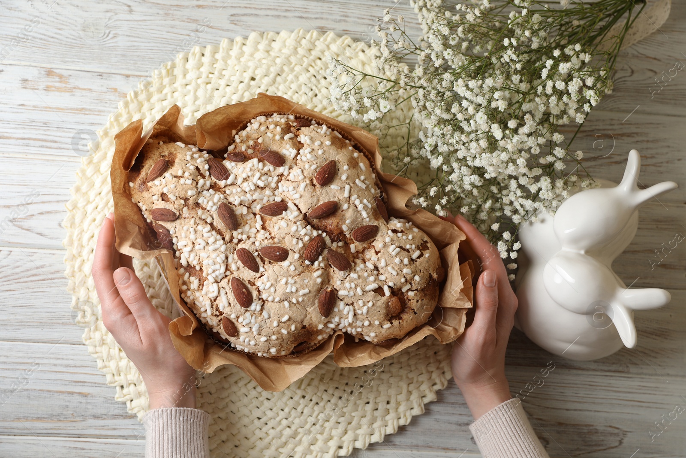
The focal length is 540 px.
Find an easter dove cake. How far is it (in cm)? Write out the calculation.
Pixel: (284, 237)
Opposite edges: (131, 168), (433, 308)
Apparent span = √((433 - 131)² + (308 - 168)²) = 333 px
True span ≈ 27.7 cm
Depth = focal length · true span / apparent span = 540 · 27.7 / 333 = 44.9 cm
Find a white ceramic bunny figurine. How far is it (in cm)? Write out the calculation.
Pixel: (585, 271)
Opposite edges: (558, 353), (633, 150)
Apparent span = √((633 - 558)² + (353 - 150)²) = 216 px
True span ≈ 18.4 cm
Depth = focal length · true span / apparent span = 540 · 18.4 / 216 = 46.0 cm
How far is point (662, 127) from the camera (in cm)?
57.0
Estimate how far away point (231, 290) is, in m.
0.439
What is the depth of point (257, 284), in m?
0.440
